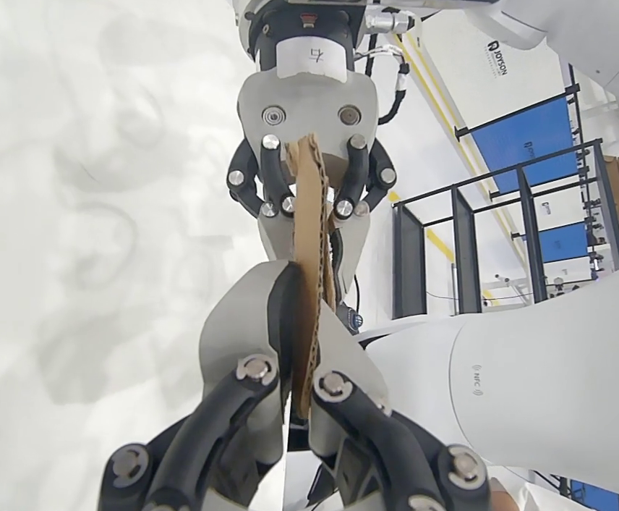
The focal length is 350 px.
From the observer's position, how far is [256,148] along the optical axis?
17.5 cm

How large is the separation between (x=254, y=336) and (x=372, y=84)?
154mm

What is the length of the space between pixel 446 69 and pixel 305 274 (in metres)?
3.929

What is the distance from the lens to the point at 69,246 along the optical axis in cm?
27.2

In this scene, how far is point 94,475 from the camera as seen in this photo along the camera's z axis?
24.1 centimetres

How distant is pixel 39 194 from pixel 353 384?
0.295 metres

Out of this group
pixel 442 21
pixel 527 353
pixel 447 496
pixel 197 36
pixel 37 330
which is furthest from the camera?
pixel 442 21

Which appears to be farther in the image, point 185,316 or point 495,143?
point 495,143

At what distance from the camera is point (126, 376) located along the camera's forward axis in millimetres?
282

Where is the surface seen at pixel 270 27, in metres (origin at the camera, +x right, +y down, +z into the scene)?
(-0.021, -0.119, 0.189)

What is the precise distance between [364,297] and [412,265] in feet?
1.695

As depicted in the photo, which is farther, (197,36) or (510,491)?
(510,491)

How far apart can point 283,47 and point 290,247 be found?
10.2cm

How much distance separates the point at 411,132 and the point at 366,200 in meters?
2.903

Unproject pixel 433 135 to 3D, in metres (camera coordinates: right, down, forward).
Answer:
(1.113, -1.071, 3.238)

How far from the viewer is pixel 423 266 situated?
227.9cm

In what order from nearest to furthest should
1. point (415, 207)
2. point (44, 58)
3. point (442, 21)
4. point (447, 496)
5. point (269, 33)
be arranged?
point (447, 496)
point (269, 33)
point (44, 58)
point (415, 207)
point (442, 21)

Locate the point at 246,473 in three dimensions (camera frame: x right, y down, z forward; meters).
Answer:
(-0.016, 0.056, 0.083)

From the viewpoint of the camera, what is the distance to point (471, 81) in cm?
342.2

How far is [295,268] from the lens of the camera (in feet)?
0.399

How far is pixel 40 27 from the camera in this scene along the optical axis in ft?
0.950

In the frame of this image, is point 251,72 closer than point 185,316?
No

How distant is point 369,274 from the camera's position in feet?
6.303
